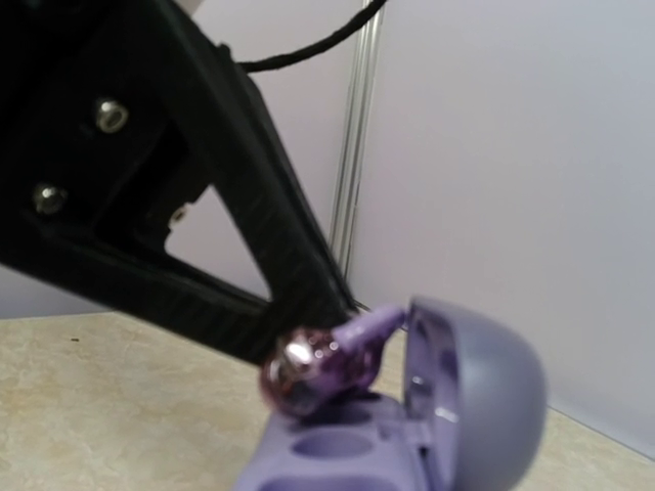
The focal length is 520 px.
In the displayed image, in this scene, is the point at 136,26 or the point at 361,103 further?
the point at 361,103

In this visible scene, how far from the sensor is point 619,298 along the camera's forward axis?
0.583 meters

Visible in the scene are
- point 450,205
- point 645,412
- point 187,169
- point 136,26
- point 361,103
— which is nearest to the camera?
point 136,26

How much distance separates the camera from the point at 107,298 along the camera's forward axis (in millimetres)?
97

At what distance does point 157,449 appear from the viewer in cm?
44.1

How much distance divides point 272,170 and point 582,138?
633mm

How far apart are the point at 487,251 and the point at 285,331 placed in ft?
2.294

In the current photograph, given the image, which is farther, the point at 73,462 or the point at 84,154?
the point at 73,462

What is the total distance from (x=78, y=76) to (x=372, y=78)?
0.903 metres

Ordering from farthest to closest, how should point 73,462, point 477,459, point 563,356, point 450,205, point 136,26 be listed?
point 450,205
point 563,356
point 73,462
point 136,26
point 477,459

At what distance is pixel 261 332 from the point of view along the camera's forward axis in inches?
3.71

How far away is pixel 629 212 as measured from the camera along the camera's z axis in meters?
0.571

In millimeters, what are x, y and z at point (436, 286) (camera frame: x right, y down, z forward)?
(184, 66, 829)

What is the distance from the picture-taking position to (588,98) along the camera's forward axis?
0.609 metres

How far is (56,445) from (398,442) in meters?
0.444

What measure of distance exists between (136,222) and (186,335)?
4.3 cm

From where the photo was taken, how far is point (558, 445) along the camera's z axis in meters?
0.526

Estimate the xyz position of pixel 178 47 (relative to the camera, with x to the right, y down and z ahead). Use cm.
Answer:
(-2.6, -3.6, 9.1)

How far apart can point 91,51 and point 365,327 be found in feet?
0.235

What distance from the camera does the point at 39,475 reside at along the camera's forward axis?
374mm

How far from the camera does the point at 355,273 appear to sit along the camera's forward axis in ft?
3.269

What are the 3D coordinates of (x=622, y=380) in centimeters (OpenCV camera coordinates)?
(36.8, 16.4, 57.6)

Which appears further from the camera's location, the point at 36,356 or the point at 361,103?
the point at 361,103
